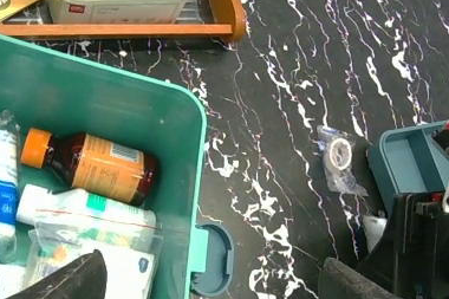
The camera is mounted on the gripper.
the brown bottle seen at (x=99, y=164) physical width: 4.1 cm.
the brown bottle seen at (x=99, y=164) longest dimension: 10.1 cm.
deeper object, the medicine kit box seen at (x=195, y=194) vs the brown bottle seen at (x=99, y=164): The brown bottle.
